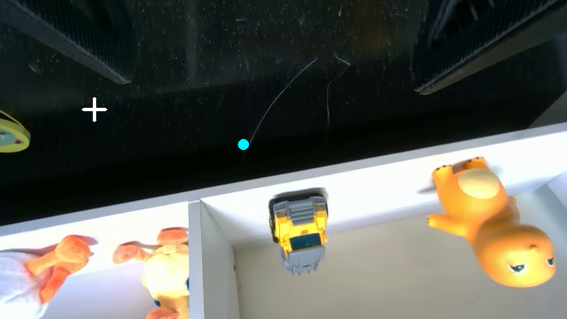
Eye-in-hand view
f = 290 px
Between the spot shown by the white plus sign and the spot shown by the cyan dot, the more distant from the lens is the spot shown by the cyan dot.
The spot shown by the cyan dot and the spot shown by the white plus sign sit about 16.7 cm from each other.
